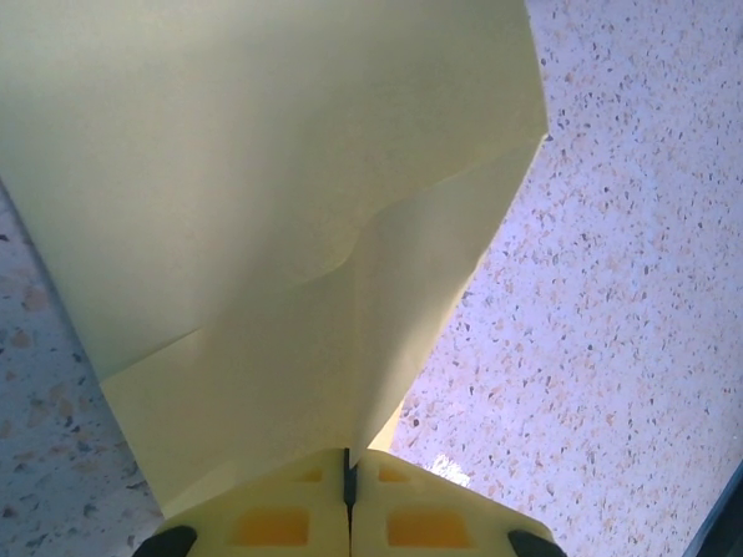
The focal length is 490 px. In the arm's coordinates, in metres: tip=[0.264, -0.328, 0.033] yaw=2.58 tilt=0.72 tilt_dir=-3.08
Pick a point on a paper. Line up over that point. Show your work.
Paper: pixel (262, 192)
Going straight down, the gripper lands at: (290, 438)
Error right in the picture ~ -0.008 m
Error up in the picture ~ 0.055 m
Picture right, in the arm's axes = (cos(yaw), sin(yaw)) = (cos(2.58), sin(2.58)) = (-0.846, 0.533)
Picture up, in the arm's axes = (-sin(yaw), cos(yaw)) = (-0.533, -0.846)
Move = error right * picture right + error up * picture up = -0.008 * (-0.846, 0.533) + 0.055 * (-0.533, -0.846) = (-0.023, -0.051) m
Goal = tip + move = (0.264, -0.328) + (-0.023, -0.051) = (0.241, -0.379) m
Distance to move = sqrt((-0.023)**2 + (-0.051)**2) = 0.056 m
Lined up to begin with (within 0.02 m)? 0.056 >= 0.02, so no
